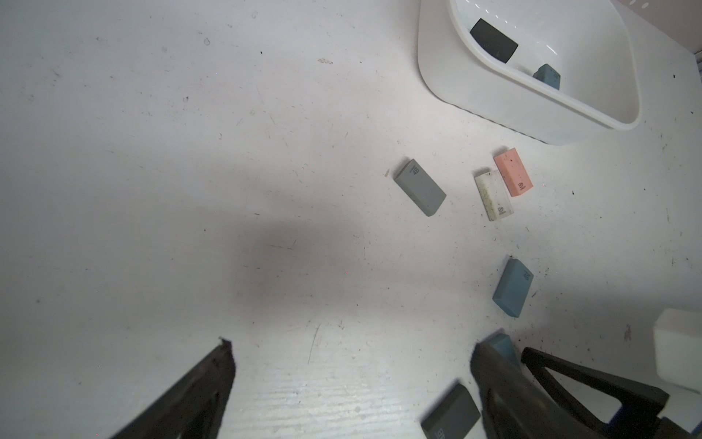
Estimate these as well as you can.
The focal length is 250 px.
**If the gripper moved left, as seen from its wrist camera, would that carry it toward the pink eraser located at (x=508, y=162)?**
no

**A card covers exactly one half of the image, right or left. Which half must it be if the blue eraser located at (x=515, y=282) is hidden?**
right

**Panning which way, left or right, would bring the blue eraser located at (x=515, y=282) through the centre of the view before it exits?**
right

